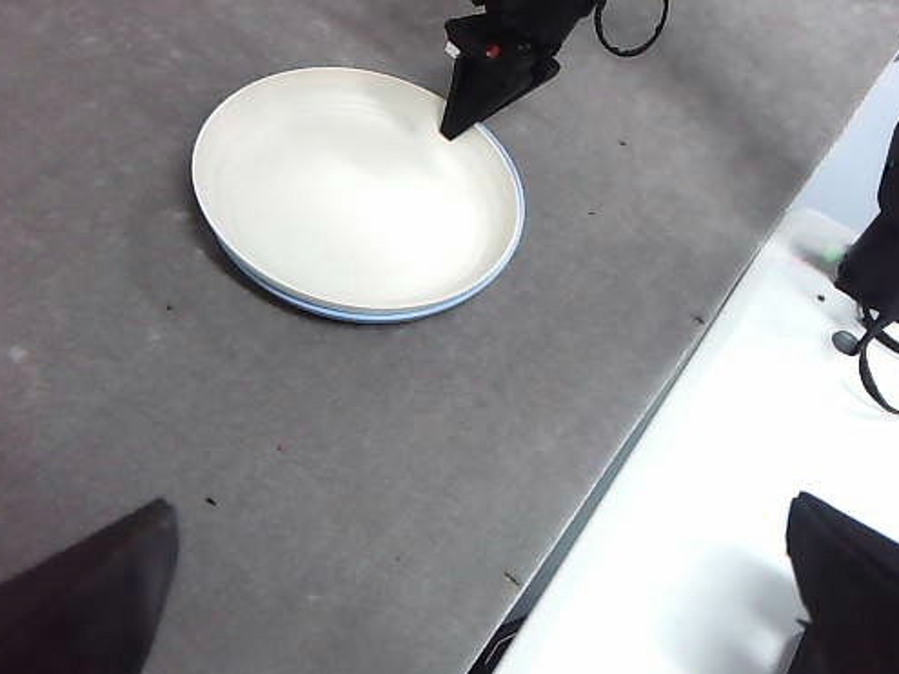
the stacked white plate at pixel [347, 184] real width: 8.1 inches
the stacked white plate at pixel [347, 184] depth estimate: 21.4 inches
